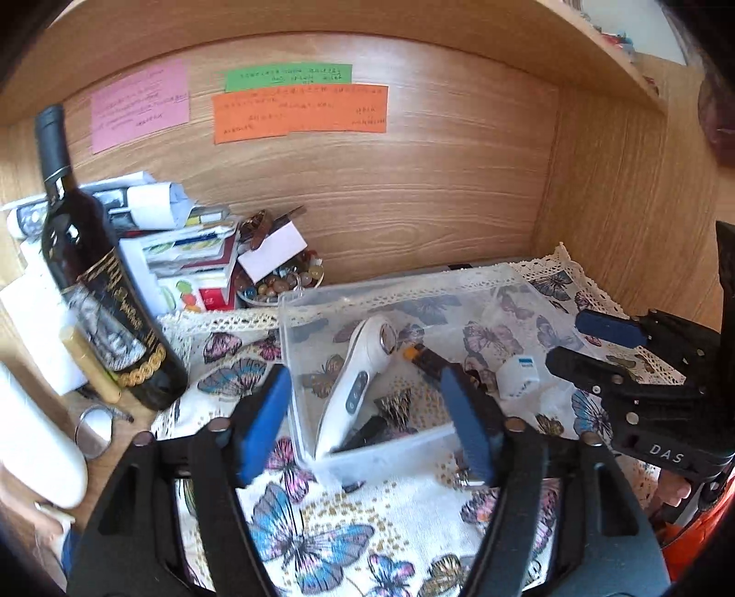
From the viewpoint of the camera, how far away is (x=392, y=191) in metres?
0.362

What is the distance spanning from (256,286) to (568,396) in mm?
364

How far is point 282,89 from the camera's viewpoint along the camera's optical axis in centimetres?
24.2

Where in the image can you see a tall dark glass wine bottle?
(101, 294)

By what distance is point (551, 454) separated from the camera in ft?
0.200

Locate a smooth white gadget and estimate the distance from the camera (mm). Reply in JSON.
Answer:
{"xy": [356, 381], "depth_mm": 227}

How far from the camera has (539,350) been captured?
288 mm

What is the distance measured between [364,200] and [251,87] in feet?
0.682

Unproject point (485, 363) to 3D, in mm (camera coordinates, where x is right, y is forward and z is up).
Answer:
(125, 277, -70)

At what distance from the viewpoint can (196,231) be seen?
225 millimetres

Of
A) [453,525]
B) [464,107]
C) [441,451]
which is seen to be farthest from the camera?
[464,107]

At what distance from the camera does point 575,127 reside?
30.4 centimetres

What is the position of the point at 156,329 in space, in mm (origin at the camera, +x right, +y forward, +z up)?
(-191, 203, -30)

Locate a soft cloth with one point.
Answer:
(313, 542)

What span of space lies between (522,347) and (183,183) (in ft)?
1.476

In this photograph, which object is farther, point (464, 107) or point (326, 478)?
point (464, 107)

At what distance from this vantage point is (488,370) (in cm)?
26.8

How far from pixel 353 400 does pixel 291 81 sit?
33.1 cm

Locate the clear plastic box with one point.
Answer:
[294, 368]

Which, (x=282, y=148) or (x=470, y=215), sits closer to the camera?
(x=282, y=148)

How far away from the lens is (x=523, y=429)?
71mm
